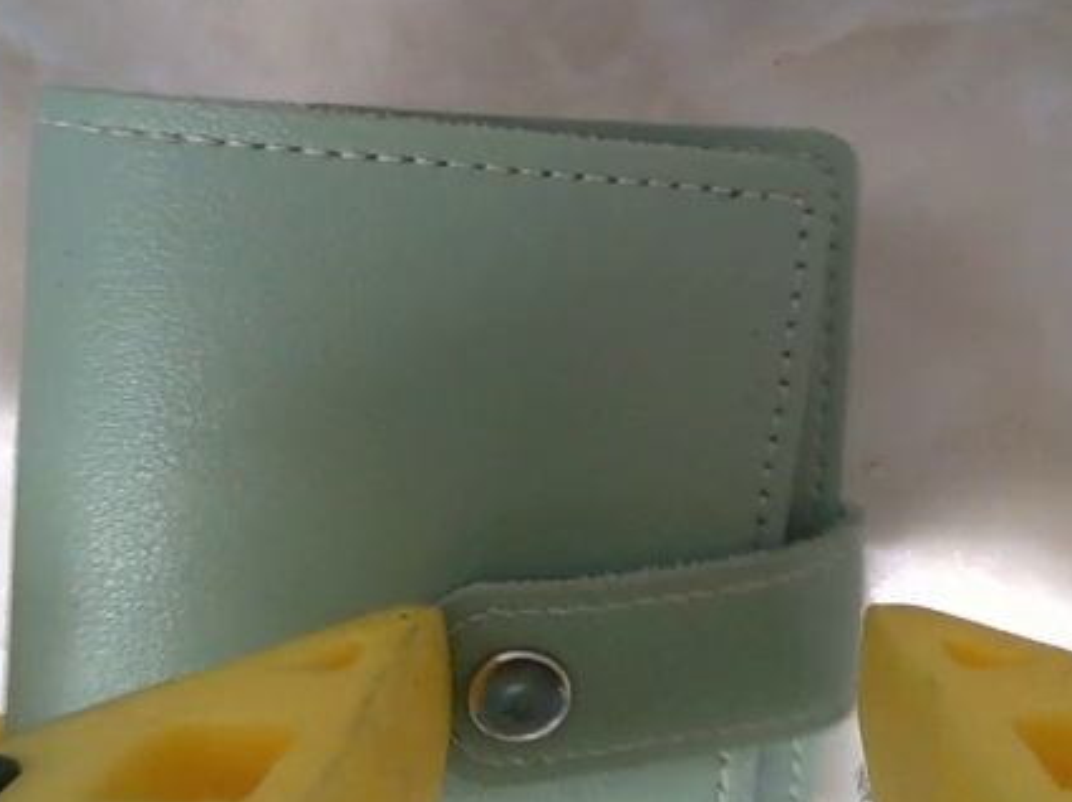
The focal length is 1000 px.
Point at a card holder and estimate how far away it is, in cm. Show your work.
Pixel: (422, 369)
Edge pixels: (17, 467), (856, 514)
Apparent span = √((856 − 17)² + (514 − 467)²) = 840 px
Actual span ≈ 8.3 cm
Depth = focal length × actual span / apparent span = 1000 × 8.3 / 840 = 9.9 cm
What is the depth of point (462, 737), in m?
0.095
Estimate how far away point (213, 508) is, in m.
0.093
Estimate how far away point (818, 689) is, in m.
0.101
